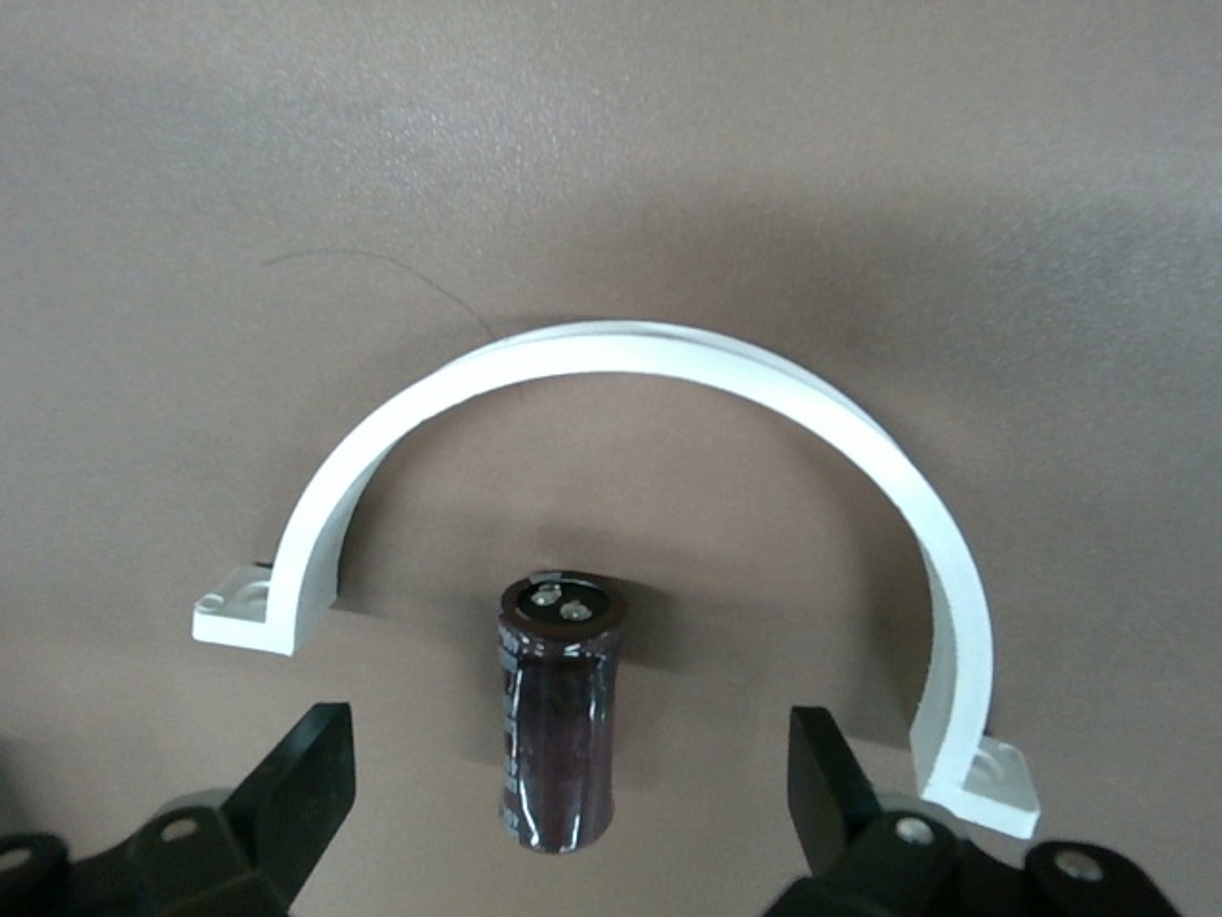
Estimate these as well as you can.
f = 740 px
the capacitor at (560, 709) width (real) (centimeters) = 2.5
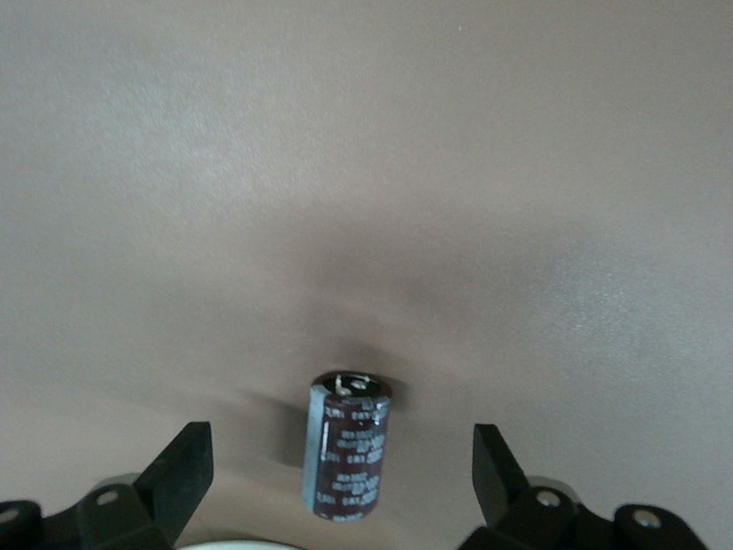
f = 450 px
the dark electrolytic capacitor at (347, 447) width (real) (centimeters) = 2.9
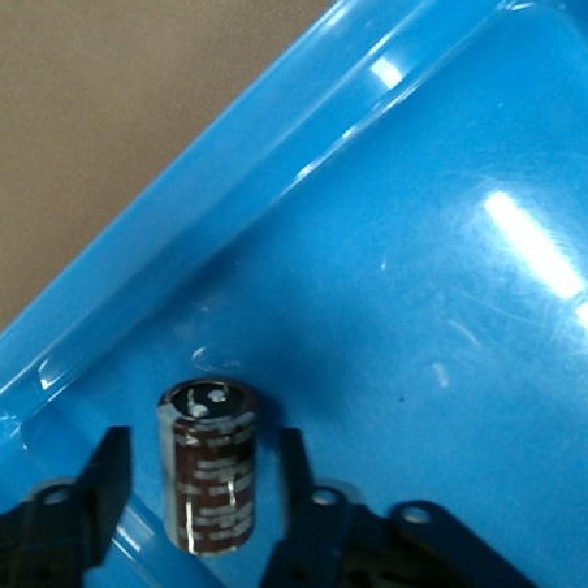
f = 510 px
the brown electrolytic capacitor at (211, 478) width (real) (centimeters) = 2.8
